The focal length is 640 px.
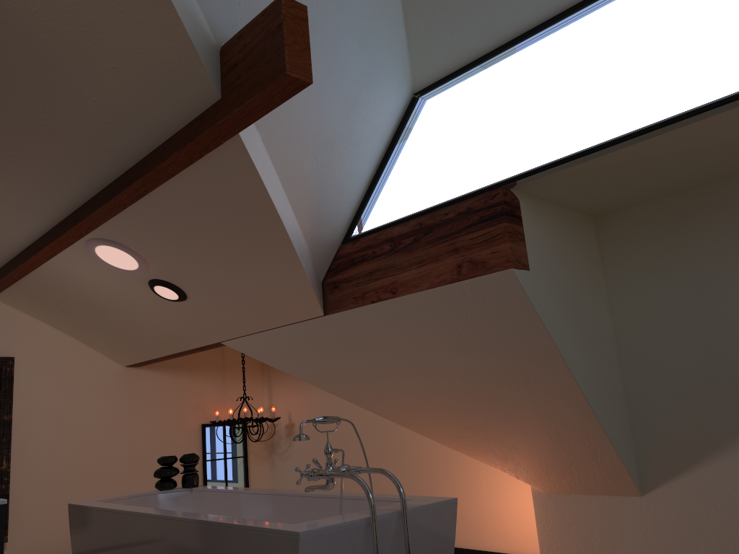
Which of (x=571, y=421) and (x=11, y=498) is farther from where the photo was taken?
(x=11, y=498)

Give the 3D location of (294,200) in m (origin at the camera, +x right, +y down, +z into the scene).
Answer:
(-0.35, -0.48, 2.99)

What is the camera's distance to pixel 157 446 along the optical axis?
210 inches

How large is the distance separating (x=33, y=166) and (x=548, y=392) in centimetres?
256

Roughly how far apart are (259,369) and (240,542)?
12.9ft

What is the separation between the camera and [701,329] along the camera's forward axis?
2.81 meters

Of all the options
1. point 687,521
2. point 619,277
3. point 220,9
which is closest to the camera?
point 220,9

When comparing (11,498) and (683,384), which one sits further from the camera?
(11,498)

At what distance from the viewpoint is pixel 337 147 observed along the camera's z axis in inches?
118

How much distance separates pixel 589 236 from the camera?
3.16 metres

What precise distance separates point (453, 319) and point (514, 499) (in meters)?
1.72

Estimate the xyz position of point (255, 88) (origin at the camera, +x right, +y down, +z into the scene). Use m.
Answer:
(-0.37, -0.70, 2.08)

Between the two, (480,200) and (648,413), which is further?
(648,413)

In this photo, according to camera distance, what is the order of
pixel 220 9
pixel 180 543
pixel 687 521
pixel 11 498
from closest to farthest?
pixel 220 9
pixel 180 543
pixel 687 521
pixel 11 498

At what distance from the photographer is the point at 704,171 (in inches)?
106

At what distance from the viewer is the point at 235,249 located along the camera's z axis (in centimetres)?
314

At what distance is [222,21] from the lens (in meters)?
2.23

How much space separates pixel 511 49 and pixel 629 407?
1.72m

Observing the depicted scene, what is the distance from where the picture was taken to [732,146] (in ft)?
8.01

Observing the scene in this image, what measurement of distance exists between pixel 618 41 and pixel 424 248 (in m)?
1.15

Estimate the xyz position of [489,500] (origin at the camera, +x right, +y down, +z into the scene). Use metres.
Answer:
(0.79, 1.30, 4.21)

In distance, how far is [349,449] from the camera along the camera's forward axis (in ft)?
17.1

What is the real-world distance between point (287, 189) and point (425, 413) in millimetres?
1417
